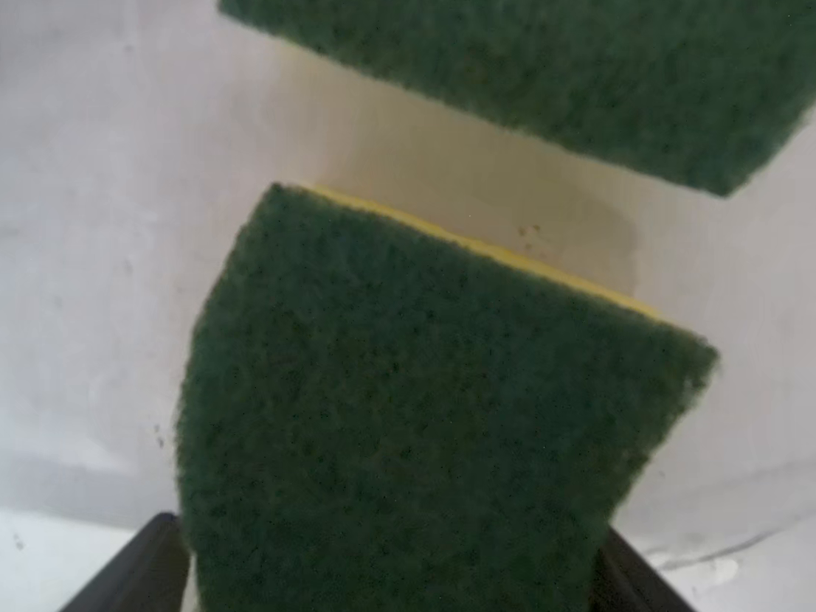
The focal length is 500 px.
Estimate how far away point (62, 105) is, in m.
0.079
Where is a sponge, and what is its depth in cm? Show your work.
Location: (414, 399)
Opposite edges: (177, 416), (592, 579)
Size in the image = √((592 - 177)² + (579 - 416)²) = 446 px
True size ≈ 6.7 cm
Distance = focal length · true size / size in the image = 500 · 6.7 / 446 = 7.5 cm
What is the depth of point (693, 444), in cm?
9.5
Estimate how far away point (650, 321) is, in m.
0.069
